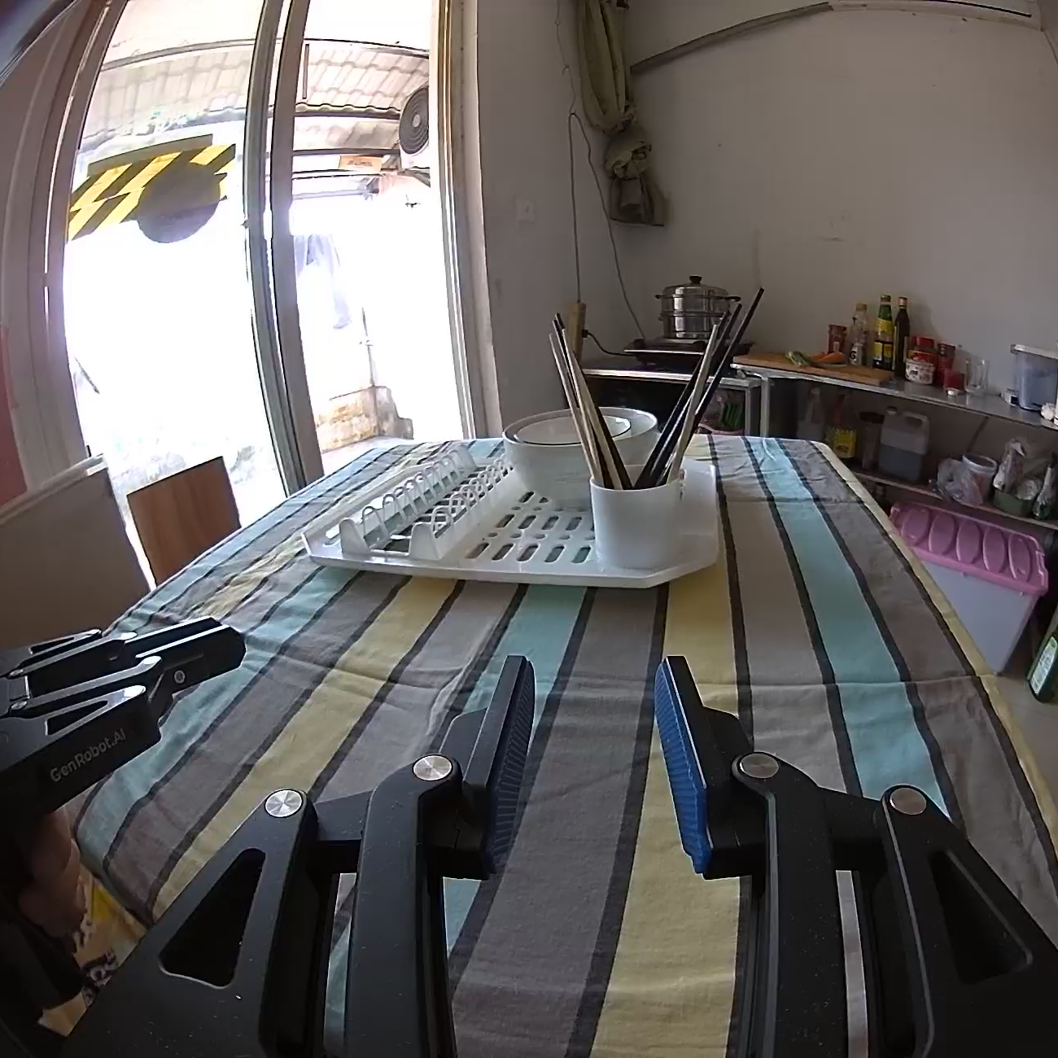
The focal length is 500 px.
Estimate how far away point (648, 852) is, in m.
0.18
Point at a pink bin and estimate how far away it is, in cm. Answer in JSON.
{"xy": [990, 570], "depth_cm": 99.6}
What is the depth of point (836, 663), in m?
0.27
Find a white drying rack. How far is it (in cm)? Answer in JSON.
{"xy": [546, 545], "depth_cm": 42.4}
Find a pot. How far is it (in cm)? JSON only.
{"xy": [691, 310], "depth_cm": 148.8}
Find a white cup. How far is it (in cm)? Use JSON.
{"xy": [636, 523], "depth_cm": 35.5}
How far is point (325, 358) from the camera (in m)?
2.64
